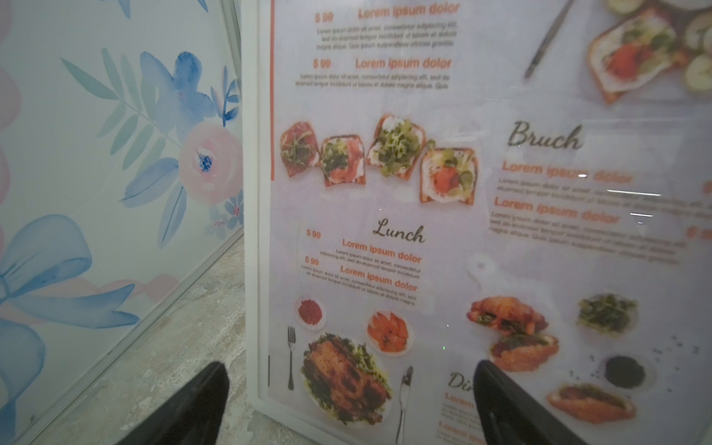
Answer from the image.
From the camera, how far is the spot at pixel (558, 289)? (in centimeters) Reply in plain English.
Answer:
From the lens, the spot at pixel (558, 289) is about 10 centimeters away.
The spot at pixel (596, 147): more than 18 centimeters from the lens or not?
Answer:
no
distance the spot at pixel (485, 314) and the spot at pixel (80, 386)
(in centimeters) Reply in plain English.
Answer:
A string stretched from the spot at pixel (485, 314) to the spot at pixel (80, 386) would measure 36 centimeters.
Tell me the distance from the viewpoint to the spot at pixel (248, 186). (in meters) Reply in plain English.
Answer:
Measured from the camera, the spot at pixel (248, 186) is 0.15 meters away.
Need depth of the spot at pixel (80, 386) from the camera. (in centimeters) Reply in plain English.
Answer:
Measured from the camera, the spot at pixel (80, 386) is 24 centimeters away.
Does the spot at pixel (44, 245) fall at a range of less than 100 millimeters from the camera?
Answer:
no
